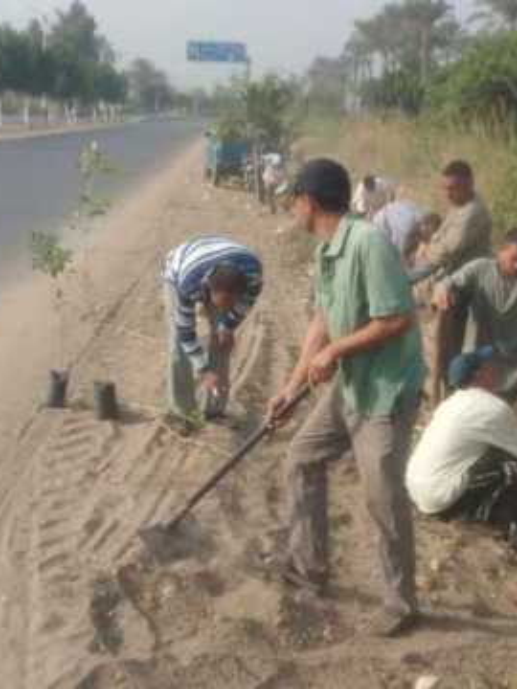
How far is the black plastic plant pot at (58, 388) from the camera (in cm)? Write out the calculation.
Edge pixels: (59, 369), (56, 408)
Actual size: about 23.8 cm
Size in pixels = sqrt((59 - 56)^2 + (408 - 369)^2) = 39 px
Focal length: about 1180 px
Distance from the camera = focal length * actual size / size in pixels = 1180 * 23.8 / 39 = 720.1 cm
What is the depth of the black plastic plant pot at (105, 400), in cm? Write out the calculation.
Edge pixels: (105, 380), (107, 420)
Actual size: about 23.4 cm
Size in pixels = sqrt((107 - 105)^2 + (420 - 380)^2) = 40 px
Distance from the camera = focal length * actual size / size in pixels = 1180 * 23.4 / 40 = 690.3 cm
